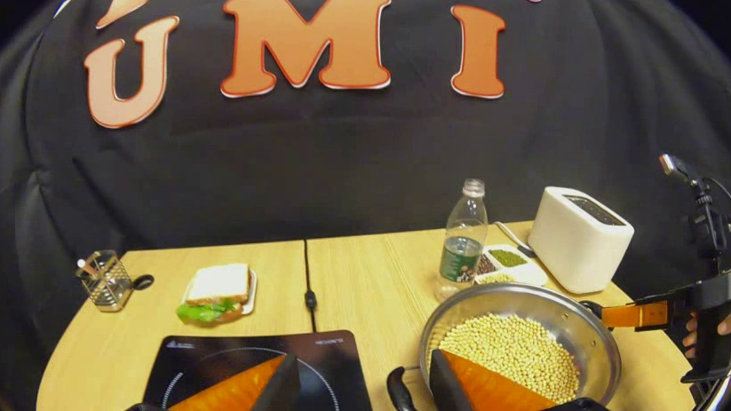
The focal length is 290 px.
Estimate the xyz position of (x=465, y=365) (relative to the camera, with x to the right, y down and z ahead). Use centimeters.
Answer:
(5.3, 9.1, 11.6)

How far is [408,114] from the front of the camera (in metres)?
0.54

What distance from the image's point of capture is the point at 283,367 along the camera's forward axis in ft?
0.38

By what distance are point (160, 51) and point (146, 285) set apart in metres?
0.54

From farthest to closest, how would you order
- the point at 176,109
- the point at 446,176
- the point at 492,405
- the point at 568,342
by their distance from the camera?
the point at 446,176, the point at 176,109, the point at 568,342, the point at 492,405

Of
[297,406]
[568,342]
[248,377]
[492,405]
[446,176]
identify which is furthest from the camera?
[446,176]

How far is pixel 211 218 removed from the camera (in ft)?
1.90

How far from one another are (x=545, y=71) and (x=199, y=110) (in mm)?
803

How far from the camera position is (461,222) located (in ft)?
1.24

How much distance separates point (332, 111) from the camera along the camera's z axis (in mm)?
516

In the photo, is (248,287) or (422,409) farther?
(248,287)

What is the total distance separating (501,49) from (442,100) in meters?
0.23

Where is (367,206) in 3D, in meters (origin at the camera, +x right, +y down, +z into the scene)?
(0.004, 0.002, 0.636)

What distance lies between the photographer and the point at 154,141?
1.511ft

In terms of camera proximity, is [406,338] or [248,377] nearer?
[248,377]

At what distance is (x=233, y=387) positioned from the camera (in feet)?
0.29

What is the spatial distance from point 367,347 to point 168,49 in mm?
709

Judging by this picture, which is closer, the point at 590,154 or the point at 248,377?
the point at 248,377

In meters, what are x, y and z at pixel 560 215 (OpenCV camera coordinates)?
(0.376, 0.011, 0.447)

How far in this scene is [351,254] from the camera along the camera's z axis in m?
0.57

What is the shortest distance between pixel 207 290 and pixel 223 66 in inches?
18.11

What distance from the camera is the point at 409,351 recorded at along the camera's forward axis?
0.34 m

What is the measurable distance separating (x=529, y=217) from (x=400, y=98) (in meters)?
0.56
